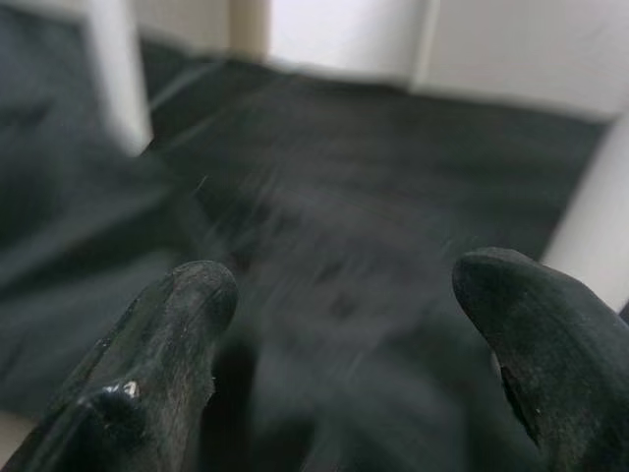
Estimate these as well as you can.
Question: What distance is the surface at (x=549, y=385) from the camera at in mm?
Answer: approximately 67 millimeters

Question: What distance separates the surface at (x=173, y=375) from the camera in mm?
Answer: approximately 66 millimeters

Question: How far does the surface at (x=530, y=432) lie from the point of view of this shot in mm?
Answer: approximately 74 millimeters

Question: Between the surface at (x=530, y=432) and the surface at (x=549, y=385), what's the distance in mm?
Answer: approximately 14 millimeters

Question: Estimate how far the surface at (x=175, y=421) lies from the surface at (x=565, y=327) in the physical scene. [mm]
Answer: approximately 67 millimeters

